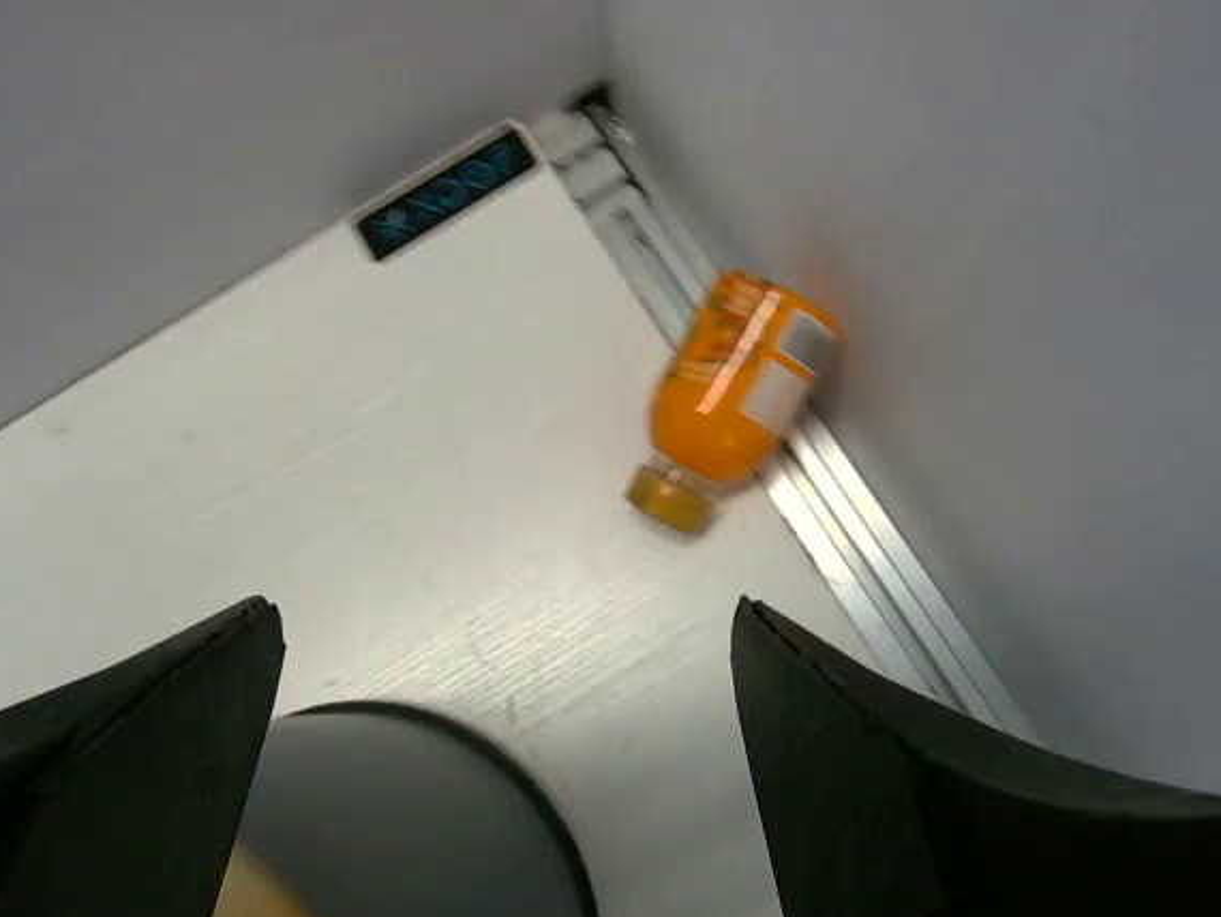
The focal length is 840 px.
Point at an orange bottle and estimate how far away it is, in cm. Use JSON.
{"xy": [737, 384], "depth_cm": 37.0}
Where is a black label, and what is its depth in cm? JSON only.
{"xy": [500, 161], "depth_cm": 47.9}
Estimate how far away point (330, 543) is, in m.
0.451
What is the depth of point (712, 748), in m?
0.404
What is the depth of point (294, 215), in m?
0.462
